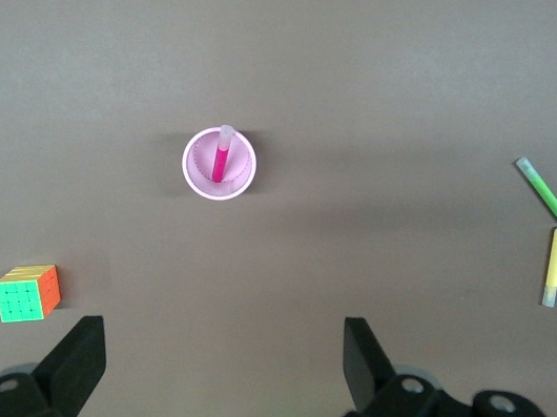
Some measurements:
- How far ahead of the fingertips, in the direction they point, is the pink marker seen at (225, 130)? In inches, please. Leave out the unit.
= 13.2
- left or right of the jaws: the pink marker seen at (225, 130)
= left
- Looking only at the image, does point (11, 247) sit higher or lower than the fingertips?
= higher
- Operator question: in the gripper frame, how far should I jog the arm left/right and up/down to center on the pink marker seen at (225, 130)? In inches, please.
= 0.8 to the left / 4.0 up
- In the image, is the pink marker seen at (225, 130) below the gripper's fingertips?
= no
